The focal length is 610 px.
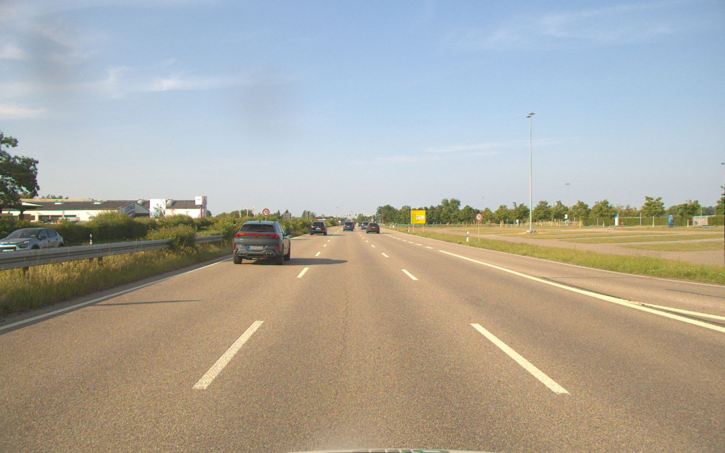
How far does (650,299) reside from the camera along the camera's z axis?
13.2 meters

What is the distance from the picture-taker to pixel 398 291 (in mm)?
14235

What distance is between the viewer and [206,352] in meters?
7.26

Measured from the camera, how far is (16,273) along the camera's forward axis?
11816 mm

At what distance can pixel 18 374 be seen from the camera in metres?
6.01

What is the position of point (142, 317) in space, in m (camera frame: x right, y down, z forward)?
(-3.66, 1.46, 9.86)

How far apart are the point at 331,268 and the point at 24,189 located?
125ft

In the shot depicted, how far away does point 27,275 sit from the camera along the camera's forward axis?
10.7m

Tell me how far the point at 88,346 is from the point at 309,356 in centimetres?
275

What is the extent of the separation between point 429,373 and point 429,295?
717 centimetres

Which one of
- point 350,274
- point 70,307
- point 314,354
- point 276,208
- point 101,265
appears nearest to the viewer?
point 314,354

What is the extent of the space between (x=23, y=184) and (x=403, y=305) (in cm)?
4534

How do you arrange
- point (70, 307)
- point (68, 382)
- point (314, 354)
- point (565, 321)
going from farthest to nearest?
point (70, 307) > point (565, 321) > point (314, 354) > point (68, 382)

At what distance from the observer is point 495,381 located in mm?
6065

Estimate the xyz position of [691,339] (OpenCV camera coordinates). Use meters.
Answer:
(4.38, 1.51, 8.27)

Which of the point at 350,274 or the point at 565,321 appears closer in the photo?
the point at 565,321

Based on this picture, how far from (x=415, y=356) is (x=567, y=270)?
15.8 meters

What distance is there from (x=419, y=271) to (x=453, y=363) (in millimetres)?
13313

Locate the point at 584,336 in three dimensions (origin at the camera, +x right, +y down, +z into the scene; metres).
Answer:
(3.01, 1.52, 8.52)

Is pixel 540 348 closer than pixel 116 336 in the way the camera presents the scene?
Yes

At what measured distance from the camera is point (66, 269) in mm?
12843

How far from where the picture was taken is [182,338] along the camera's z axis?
8111mm

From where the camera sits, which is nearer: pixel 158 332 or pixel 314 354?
pixel 314 354
